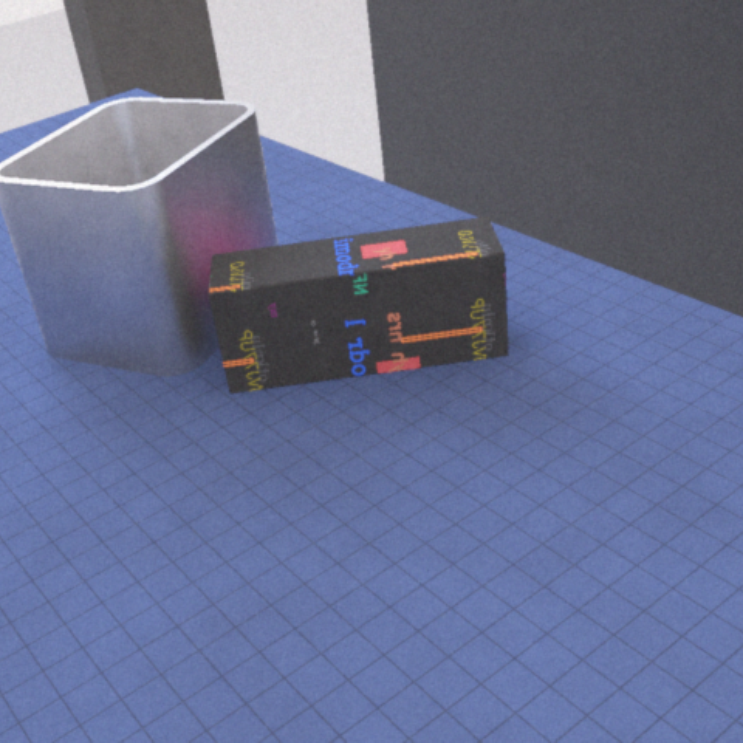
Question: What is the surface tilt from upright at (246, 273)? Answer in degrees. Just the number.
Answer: 90

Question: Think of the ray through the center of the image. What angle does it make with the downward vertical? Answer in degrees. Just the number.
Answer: 57

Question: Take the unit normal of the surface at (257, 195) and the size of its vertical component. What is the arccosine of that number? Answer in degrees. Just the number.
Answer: 90

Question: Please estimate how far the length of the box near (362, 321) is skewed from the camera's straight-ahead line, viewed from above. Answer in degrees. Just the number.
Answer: 88

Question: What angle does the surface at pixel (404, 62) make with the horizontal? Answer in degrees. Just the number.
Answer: 90

